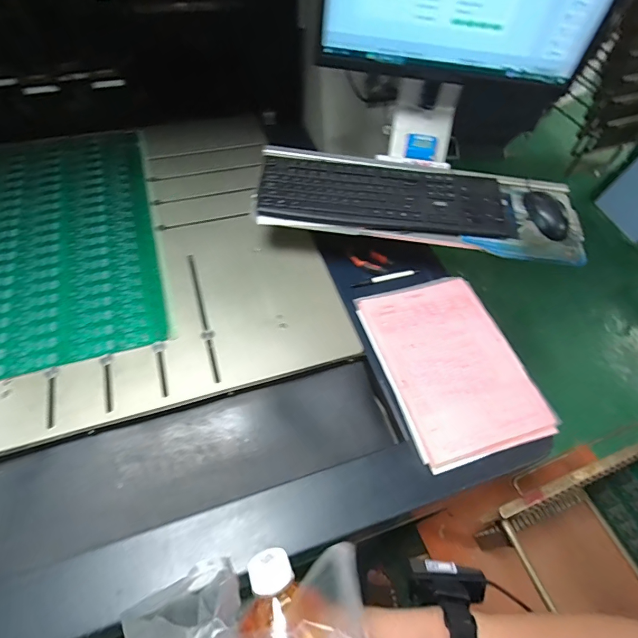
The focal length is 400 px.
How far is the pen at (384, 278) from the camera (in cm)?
77.6
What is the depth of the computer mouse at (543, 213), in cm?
74.7
